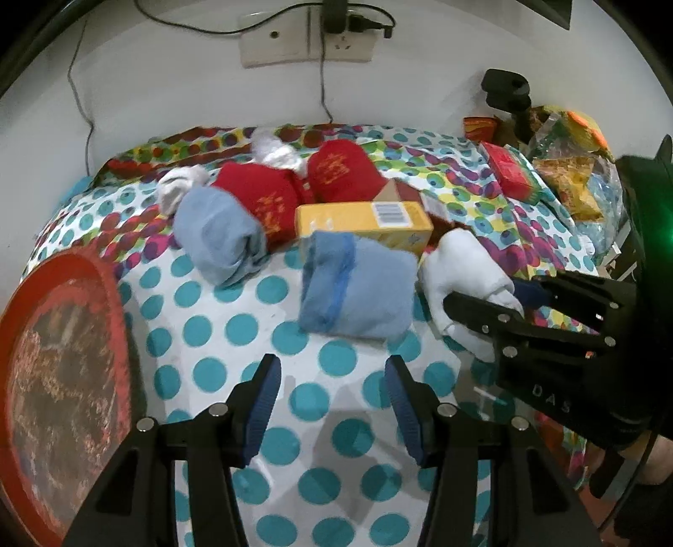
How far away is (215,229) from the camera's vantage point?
159 millimetres

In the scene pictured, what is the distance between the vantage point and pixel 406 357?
0.161 m

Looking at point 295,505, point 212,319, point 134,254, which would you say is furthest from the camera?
point 134,254

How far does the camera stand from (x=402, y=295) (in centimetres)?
14.3

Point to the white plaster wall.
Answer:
(167, 76)

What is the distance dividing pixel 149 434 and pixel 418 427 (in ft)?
0.283

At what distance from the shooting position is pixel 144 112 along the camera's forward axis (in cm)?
22.6

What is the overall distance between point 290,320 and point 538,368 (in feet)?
0.486

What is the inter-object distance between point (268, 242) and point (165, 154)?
28.4cm

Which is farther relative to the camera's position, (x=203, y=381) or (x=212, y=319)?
(x=212, y=319)

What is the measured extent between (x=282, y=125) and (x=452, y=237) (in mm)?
305

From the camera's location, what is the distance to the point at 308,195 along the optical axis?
0.671ft

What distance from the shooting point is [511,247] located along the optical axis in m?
0.206

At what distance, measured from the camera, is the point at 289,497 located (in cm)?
11.1

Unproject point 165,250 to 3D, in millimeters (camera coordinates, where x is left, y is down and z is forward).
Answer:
(156, -37, 203)

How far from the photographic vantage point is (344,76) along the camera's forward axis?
0.266 metres

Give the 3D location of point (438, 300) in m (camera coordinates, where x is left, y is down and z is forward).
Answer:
(-0.070, 0.007, 0.159)

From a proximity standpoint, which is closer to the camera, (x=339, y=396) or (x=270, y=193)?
(x=339, y=396)
